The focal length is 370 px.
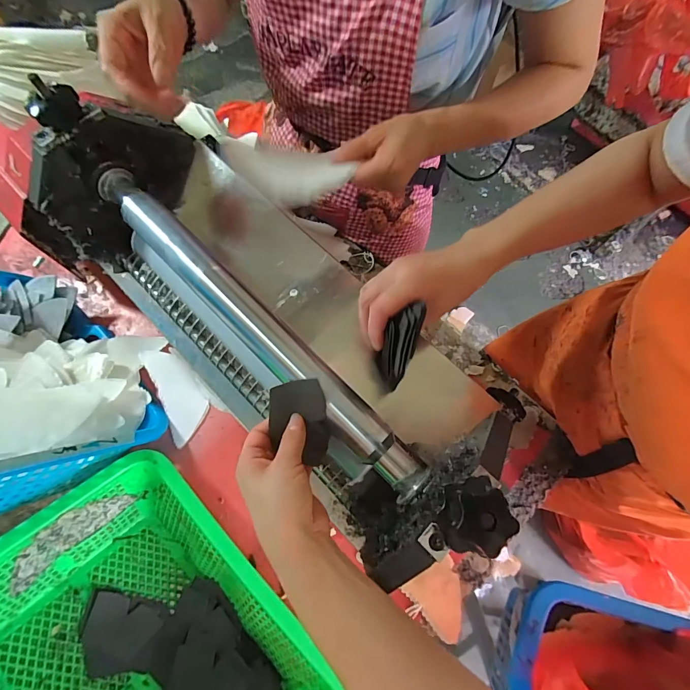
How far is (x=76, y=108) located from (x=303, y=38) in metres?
0.24

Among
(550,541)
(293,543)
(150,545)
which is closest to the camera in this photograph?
(293,543)

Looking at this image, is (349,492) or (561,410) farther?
(561,410)

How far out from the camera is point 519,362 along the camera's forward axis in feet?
1.98

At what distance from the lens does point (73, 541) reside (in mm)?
441

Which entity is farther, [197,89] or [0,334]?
[197,89]

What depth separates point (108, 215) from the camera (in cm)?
43.8

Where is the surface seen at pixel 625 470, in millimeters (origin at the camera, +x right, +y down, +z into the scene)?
(298, 133, 393)

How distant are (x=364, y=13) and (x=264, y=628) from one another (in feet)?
2.19

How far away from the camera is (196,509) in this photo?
1.475 feet

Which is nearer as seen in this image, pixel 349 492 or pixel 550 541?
pixel 349 492

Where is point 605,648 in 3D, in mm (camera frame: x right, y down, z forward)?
(366, 426, 519)

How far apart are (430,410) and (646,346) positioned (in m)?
0.72

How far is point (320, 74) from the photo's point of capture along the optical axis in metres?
0.42

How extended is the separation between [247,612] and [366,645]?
0.949 ft

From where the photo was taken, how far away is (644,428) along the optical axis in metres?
0.24

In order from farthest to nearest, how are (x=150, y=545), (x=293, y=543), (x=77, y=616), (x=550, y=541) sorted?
1. (x=550, y=541)
2. (x=150, y=545)
3. (x=77, y=616)
4. (x=293, y=543)

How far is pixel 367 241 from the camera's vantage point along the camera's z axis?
2.107 feet

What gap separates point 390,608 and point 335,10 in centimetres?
52.2

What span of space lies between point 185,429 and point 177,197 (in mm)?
319

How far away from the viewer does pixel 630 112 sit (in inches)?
49.58

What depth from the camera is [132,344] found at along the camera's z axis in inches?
22.03

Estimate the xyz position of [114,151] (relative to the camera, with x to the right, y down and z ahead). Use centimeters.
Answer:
(-25.3, -21.3, 40.6)
